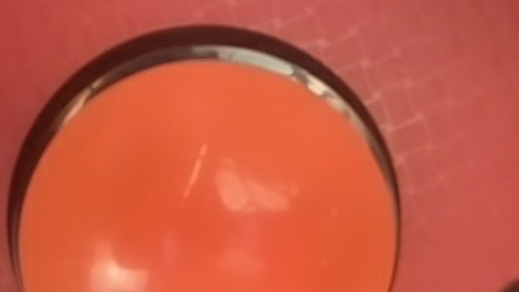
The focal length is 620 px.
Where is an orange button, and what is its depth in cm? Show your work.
Location: (205, 221)
Opposite edges: (14, 243), (395, 243)
Apparent size = 395 - 14 = 381 px
True size ~ 7.0 cm
Depth = focal length * true size / apparent size = 620 * 7.0 / 381 = 11.4 cm
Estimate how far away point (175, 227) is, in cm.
11.1
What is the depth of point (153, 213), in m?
0.111
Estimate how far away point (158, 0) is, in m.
0.144
